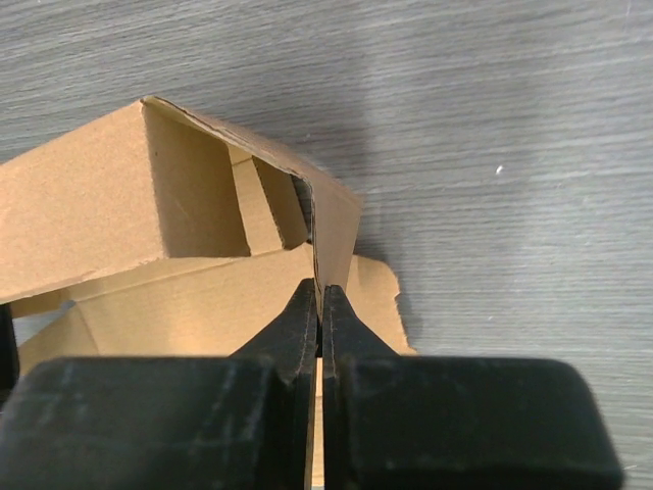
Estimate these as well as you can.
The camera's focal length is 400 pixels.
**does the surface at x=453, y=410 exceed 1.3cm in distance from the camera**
yes

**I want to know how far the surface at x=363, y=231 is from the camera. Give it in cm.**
20.5cm

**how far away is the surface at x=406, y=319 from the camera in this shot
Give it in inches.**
8.3in

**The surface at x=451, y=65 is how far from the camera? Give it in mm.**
177mm

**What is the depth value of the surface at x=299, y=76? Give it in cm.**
19.5cm

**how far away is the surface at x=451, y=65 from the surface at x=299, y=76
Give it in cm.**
7.1cm

